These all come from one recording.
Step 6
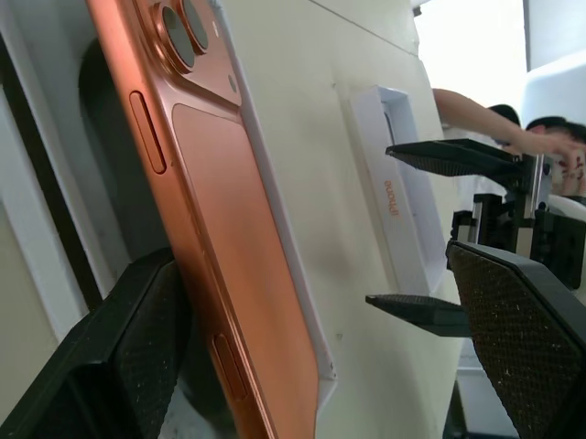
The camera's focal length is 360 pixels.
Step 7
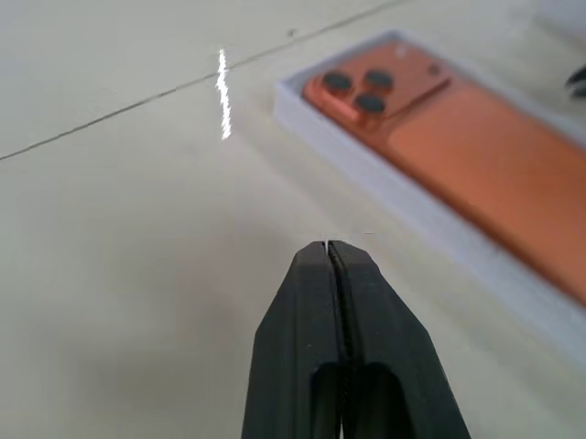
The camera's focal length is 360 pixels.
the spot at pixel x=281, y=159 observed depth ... 161 millimetres
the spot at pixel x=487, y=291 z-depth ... 132 millimetres
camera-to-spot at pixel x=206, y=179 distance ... 151 millimetres
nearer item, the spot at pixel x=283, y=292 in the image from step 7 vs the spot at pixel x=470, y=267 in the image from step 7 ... The spot at pixel x=283, y=292 in the image from step 7
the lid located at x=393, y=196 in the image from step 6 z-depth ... 306 millimetres
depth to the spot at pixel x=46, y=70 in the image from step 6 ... 89 millimetres
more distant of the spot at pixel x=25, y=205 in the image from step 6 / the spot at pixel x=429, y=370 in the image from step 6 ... The spot at pixel x=429, y=370 in the image from step 6
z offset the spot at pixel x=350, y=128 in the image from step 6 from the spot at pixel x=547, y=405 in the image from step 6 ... 230 millimetres
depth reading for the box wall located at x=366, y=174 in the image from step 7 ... 152 millimetres
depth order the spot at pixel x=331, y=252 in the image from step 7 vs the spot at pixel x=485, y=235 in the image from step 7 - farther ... The spot at pixel x=485, y=235 in the image from step 7
